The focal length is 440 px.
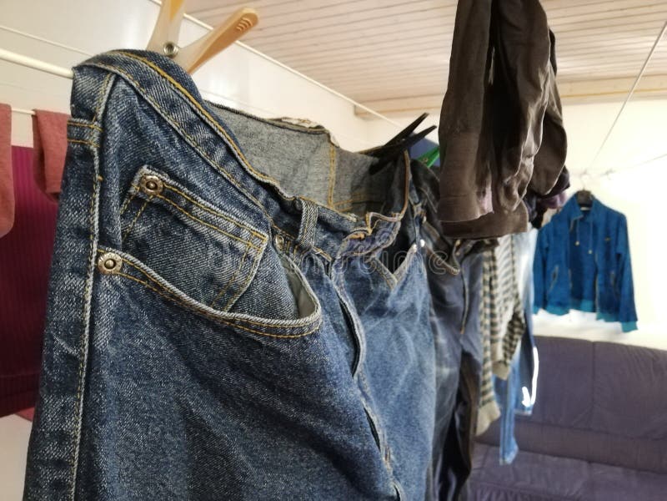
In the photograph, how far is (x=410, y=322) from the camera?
0.72 meters

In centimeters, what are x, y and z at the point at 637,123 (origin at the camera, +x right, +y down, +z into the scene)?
(162, -68, 235)

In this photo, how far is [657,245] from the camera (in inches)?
96.7

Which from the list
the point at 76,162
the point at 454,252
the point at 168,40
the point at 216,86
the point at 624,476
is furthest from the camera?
the point at 624,476

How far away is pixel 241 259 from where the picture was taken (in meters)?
0.39

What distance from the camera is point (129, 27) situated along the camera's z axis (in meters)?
1.05

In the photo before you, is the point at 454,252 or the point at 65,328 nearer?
the point at 65,328

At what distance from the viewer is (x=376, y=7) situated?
1.17 meters

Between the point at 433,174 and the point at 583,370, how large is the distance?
218cm

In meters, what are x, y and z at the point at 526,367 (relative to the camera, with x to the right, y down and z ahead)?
(0.64, 0.39, 1.46)

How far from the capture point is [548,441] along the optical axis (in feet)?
7.84

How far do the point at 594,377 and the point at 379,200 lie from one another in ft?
7.36

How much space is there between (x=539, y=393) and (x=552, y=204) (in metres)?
1.93

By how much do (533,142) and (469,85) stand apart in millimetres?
109

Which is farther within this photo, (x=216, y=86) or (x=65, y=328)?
(x=216, y=86)

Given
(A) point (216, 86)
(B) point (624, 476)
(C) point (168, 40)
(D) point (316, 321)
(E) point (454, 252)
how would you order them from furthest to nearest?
(B) point (624, 476) → (A) point (216, 86) → (E) point (454, 252) → (C) point (168, 40) → (D) point (316, 321)

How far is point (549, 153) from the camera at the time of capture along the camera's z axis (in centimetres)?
65

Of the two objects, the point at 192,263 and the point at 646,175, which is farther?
the point at 646,175

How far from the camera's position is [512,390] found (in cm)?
141

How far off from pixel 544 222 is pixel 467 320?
34cm

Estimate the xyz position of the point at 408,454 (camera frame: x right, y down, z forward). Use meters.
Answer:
(0.11, 0.29, 0.63)

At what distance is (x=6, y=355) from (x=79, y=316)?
273 millimetres

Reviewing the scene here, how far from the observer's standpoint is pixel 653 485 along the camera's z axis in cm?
207
